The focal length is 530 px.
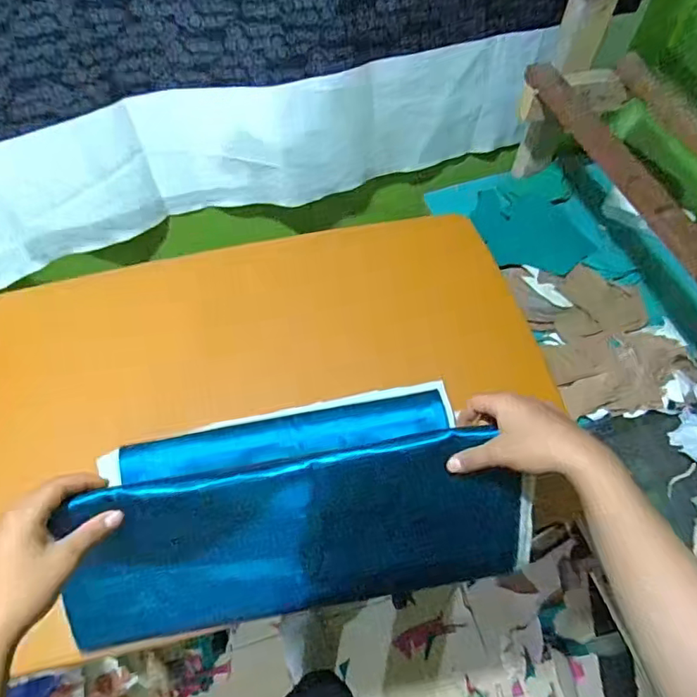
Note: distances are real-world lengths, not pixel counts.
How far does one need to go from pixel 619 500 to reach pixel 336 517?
0.747 ft

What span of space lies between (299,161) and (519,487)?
64.4 centimetres

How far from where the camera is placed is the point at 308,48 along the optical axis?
0.727m

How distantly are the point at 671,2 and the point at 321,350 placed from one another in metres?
0.859

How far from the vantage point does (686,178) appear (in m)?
1.001

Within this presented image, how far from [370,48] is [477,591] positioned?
113.0 cm

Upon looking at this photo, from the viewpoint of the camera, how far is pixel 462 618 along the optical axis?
3.968ft

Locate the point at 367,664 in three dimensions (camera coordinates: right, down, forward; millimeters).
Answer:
(42, 681, 1148)

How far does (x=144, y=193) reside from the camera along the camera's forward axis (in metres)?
0.882

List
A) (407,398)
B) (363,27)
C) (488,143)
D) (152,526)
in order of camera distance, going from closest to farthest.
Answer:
(152,526), (407,398), (363,27), (488,143)

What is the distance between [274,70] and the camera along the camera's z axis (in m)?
0.743

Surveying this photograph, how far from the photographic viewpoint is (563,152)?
3.261 feet

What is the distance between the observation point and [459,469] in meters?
0.482

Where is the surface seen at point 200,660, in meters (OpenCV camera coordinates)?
(-0.317, 0.667, 1.140)

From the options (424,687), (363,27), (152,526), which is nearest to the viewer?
(152,526)

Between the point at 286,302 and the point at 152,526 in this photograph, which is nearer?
the point at 152,526

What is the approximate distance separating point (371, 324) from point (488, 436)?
0.852ft

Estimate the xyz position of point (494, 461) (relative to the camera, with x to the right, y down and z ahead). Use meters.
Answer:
(0.125, 0.097, 0.457)

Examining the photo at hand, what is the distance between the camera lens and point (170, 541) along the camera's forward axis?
45.9 cm

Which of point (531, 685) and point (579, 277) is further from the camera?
point (531, 685)

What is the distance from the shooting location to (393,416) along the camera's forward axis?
0.650 m

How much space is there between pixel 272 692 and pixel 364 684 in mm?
198

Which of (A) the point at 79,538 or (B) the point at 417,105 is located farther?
(B) the point at 417,105
